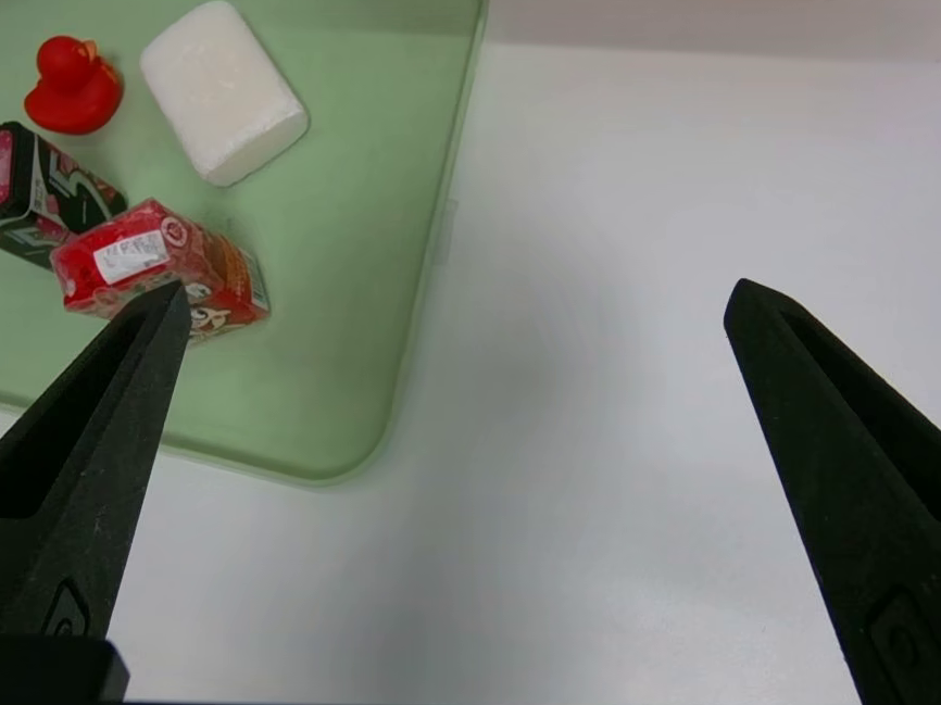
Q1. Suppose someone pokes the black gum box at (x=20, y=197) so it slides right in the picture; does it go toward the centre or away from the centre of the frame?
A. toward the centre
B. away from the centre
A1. A

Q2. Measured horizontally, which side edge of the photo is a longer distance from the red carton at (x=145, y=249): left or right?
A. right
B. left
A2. A

